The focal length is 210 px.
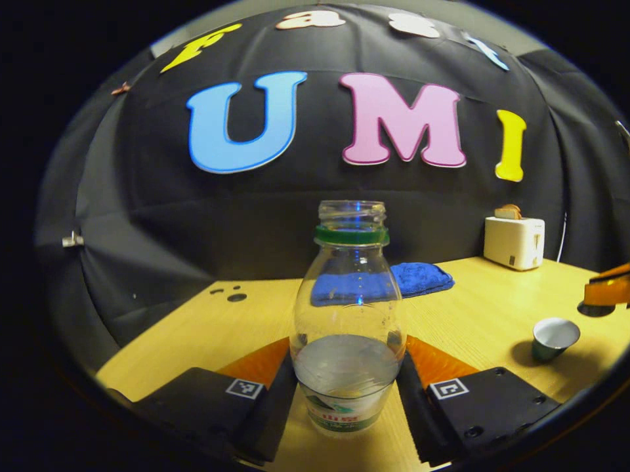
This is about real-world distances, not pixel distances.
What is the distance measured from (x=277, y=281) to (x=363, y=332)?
49.9 cm

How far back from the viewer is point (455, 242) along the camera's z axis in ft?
1.71

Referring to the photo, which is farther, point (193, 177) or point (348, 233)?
point (193, 177)

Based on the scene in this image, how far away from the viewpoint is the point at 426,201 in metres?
0.48

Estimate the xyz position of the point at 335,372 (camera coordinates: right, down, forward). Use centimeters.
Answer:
(0.6, 6.9, 7.6)

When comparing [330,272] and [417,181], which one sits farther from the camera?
[417,181]

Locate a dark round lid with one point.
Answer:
(594, 309)

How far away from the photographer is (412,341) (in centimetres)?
10.7

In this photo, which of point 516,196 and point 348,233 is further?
point 516,196

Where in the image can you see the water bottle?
[348, 315]

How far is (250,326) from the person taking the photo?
347mm

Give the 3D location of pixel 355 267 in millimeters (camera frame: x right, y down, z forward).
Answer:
(16, 15, 84)

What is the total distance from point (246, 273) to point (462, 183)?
0.66 metres

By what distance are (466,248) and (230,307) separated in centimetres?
68.6

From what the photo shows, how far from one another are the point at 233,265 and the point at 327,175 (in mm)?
357

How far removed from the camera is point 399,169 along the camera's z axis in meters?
0.46

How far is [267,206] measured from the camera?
0.49 metres

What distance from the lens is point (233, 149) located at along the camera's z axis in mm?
436

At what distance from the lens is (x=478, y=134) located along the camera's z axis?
0.41 metres
